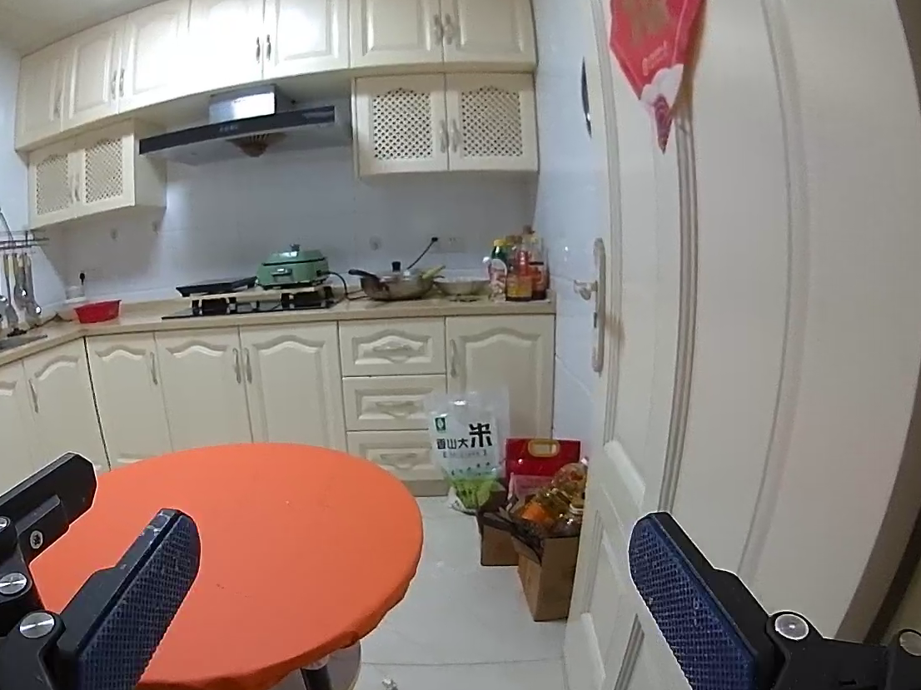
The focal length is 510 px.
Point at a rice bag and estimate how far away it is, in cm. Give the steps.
Position in the image: (467, 446)
Edge pixels: (465, 393), (473, 511)
Span in pixels = sqrt((473 - 465)**2 + (511 - 393)**2) = 118 px
True span ~ 46.4 cm
Distance = focal length * true span / span in pixels = 510 * 46.4 / 118 = 200.5 cm
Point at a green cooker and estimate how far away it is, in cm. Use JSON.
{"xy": [296, 269], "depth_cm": 204.7}
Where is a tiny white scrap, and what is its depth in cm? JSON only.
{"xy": [390, 685], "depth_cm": 114.0}
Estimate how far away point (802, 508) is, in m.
0.291
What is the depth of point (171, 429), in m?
2.122
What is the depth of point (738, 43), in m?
0.305
